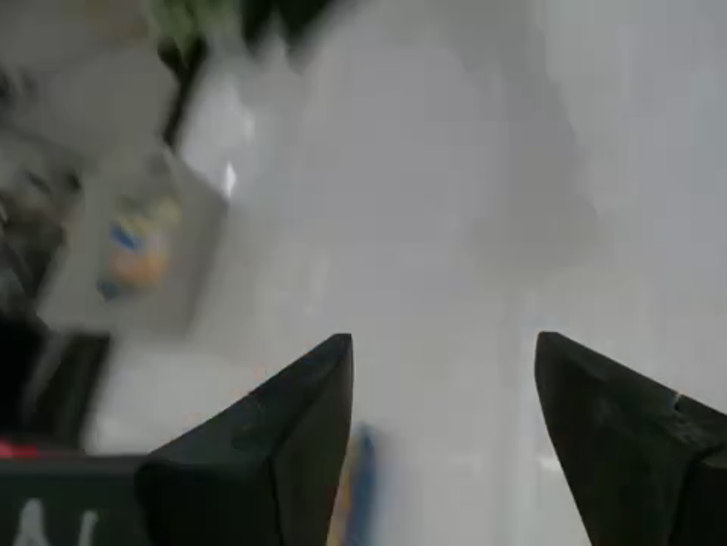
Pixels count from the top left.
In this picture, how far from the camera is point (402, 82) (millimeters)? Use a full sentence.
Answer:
From the viewpoint of this photo, point (402, 82) is 486 mm away.
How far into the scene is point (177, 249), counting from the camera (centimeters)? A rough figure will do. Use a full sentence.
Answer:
The camera sees point (177, 249) at a depth of 53 cm.
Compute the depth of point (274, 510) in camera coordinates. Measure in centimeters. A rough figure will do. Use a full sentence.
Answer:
Seen from the camera, point (274, 510) lies at a depth of 6 cm.
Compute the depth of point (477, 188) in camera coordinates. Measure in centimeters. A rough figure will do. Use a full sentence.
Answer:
Point (477, 188) is at a depth of 40 cm.
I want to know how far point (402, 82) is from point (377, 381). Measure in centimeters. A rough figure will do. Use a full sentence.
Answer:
Taking depth into account, point (402, 82) and point (377, 381) are 29 cm apart.
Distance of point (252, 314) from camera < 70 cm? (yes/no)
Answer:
yes
